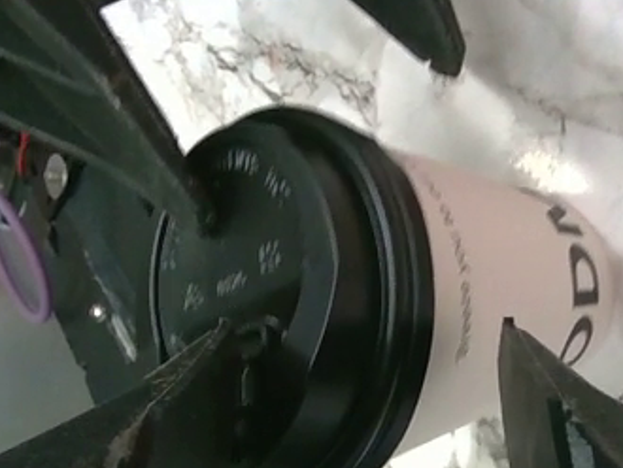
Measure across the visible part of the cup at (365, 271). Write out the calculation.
Actual span ~ 8.0 cm
Edges: (275, 110), (452, 426)
Span in pixels = sqrt((452 - 275)**2 + (426 - 110)**2) = 362 px
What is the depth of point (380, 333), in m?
0.141
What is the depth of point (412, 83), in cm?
28.6
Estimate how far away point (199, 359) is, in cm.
12.5
